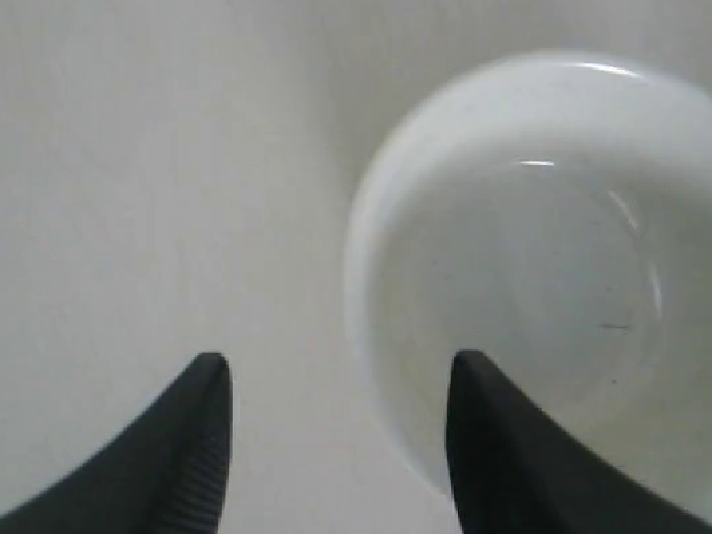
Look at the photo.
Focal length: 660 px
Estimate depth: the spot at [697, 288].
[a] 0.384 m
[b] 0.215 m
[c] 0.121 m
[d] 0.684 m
b
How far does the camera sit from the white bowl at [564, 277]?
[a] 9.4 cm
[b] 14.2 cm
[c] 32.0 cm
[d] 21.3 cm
d
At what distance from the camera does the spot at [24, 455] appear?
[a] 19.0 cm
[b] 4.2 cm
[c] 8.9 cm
a
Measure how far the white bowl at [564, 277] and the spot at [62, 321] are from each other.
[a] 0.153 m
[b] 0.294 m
a
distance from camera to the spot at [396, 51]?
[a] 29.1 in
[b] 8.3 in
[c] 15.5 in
b
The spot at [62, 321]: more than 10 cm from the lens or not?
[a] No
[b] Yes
b
